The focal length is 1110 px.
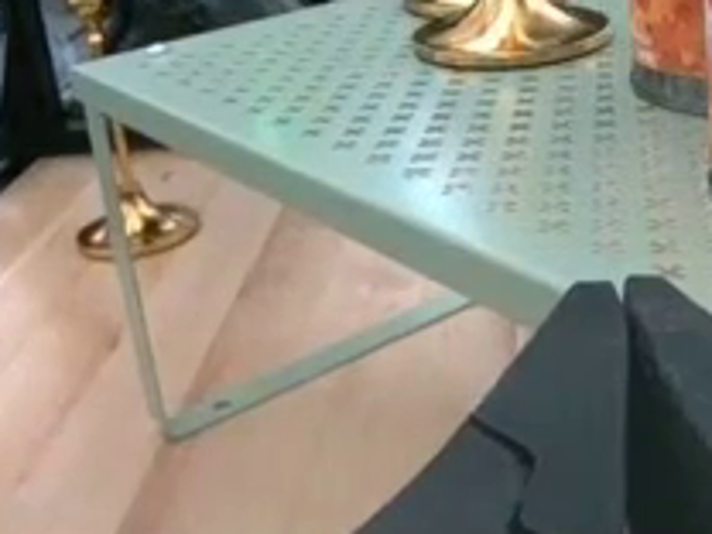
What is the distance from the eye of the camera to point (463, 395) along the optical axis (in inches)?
18.12

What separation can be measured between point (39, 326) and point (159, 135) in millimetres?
258

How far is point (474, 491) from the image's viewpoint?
0.067 metres

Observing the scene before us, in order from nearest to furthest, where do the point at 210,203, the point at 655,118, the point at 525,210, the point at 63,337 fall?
the point at 525,210
the point at 655,118
the point at 63,337
the point at 210,203

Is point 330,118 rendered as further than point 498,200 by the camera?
Yes

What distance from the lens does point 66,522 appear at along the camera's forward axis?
0.429 m

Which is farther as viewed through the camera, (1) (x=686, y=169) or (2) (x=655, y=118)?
(2) (x=655, y=118)

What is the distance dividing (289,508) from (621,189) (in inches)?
8.59

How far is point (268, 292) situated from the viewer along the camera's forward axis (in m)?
0.571

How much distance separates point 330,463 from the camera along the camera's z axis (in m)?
0.434

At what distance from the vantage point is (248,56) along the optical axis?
0.385 m

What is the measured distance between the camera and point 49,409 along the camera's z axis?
50.1 cm

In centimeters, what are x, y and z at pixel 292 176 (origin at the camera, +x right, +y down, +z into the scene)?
(-1.5, -2.3, 27.6)

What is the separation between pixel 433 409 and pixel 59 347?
0.194 m

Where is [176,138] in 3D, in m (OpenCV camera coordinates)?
(-0.051, -0.038, 0.333)

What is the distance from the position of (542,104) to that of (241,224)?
374 mm

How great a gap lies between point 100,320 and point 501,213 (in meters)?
0.370

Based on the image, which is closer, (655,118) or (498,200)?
(498,200)

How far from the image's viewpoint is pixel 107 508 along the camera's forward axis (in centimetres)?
43.1

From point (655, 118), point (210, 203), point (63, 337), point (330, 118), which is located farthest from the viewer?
point (210, 203)

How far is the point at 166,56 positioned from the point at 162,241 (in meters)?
0.255

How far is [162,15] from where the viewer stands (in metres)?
0.603

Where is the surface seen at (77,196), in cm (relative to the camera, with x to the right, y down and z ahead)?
(-17.2, -4.6, 73.3)
